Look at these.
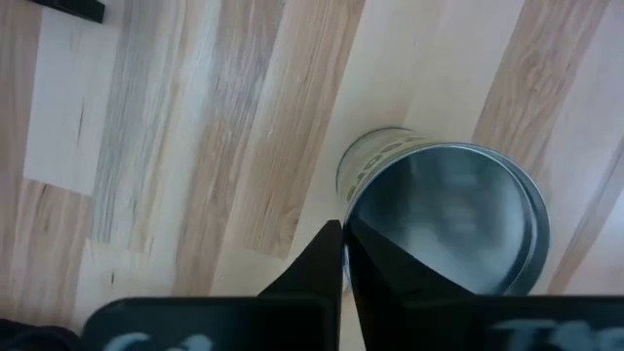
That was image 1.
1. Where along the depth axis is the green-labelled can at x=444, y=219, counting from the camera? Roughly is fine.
13 cm
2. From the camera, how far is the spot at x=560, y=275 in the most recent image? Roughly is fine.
22 cm
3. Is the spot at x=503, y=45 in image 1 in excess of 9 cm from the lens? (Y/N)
Y
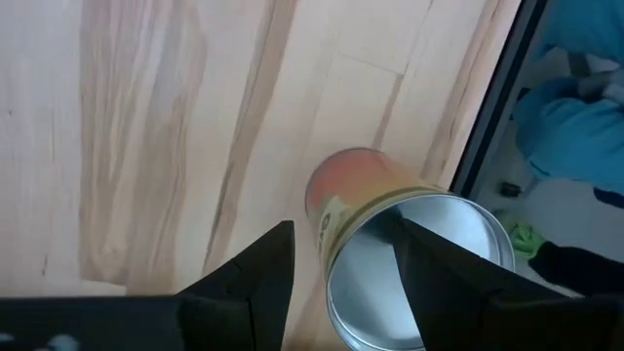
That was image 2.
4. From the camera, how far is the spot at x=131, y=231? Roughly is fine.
20 cm
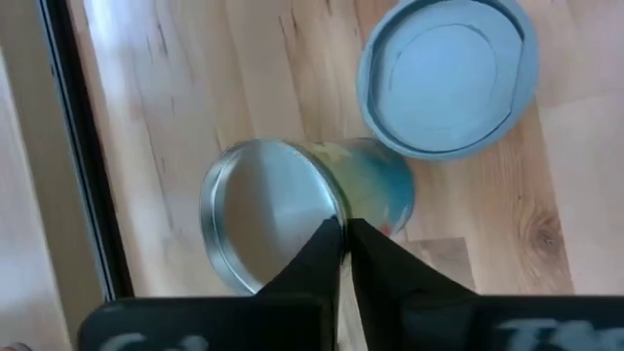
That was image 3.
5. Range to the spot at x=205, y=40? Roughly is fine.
25 cm
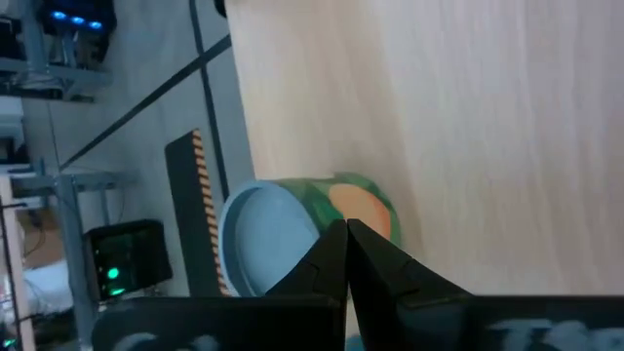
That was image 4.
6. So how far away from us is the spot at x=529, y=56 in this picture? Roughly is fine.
11 cm
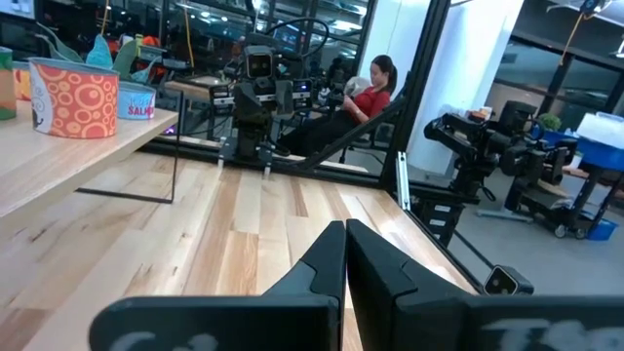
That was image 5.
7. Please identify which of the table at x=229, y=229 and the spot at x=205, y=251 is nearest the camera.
the spot at x=205, y=251
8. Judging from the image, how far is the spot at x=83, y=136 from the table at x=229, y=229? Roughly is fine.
24 cm
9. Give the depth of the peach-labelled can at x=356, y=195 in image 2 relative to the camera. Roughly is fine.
12 cm
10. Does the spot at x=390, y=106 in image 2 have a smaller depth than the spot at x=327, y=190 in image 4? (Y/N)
N
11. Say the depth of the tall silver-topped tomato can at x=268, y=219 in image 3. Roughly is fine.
12 cm
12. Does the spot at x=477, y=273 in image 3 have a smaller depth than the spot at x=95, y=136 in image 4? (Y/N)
Y
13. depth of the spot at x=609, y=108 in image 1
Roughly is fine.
19 cm
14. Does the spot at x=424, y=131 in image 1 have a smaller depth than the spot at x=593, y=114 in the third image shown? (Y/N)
N
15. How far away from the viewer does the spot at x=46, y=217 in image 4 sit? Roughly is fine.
242 cm
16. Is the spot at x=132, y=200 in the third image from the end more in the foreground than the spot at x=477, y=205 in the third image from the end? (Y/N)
N
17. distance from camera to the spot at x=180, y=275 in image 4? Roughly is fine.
225 cm
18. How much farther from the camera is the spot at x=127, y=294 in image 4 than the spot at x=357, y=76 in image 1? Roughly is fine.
196 cm
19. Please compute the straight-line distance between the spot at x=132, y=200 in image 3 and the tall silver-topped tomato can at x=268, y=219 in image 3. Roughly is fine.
27 cm
